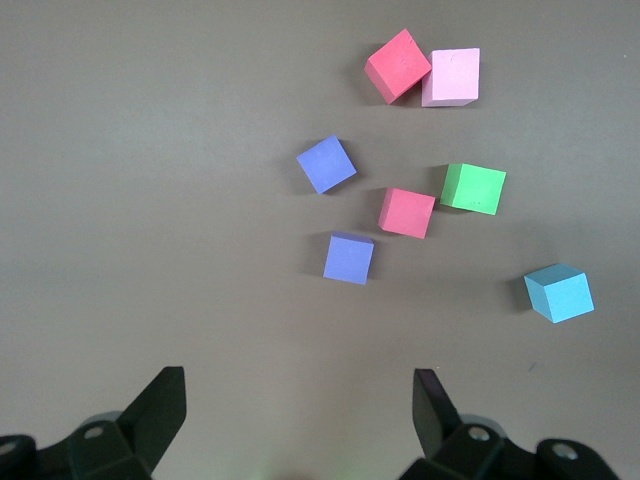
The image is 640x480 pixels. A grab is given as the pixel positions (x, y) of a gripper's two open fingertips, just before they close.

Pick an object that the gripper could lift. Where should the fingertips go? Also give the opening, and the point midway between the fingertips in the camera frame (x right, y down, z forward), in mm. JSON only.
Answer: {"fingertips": [[320, 251], [374, 260]], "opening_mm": 81, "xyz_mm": [36, 17, 578]}

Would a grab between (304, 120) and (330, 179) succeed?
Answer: No

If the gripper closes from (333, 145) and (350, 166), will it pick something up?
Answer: No

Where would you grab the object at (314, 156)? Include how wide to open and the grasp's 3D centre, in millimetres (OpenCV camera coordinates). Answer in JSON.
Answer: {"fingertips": [[302, 179], [351, 150]], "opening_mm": 81, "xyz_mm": [5, -113, 555]}

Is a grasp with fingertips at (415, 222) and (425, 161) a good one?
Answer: No

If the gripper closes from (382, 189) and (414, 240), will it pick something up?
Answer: Yes

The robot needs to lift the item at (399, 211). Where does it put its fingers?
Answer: [[396, 240], [418, 183]]

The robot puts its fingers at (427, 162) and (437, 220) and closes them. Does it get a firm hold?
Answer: No

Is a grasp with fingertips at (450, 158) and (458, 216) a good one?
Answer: Yes

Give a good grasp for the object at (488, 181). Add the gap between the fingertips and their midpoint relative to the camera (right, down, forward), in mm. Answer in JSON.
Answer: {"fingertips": [[465, 214], [477, 162]], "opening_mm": 76, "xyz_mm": [213, -80, 556]}

